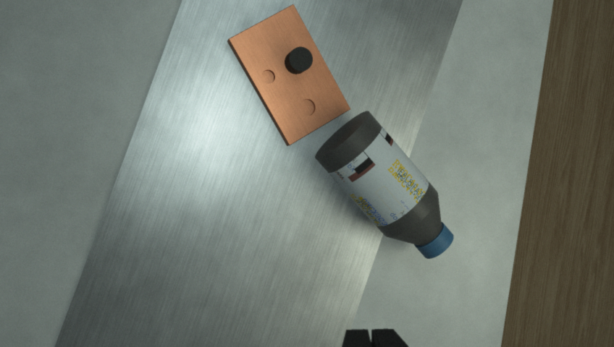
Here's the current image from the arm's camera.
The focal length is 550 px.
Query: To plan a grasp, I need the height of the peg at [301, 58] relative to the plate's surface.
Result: roughly 0.018 metres
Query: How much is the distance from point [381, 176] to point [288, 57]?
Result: roughly 0.116 metres
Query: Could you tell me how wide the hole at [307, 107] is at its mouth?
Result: roughly 0.014 metres
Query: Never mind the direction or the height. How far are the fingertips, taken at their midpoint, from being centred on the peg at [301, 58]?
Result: roughly 0.127 metres
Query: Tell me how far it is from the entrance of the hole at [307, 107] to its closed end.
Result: roughly 0.004 metres
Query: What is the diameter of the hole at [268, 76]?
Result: roughly 0.011 metres
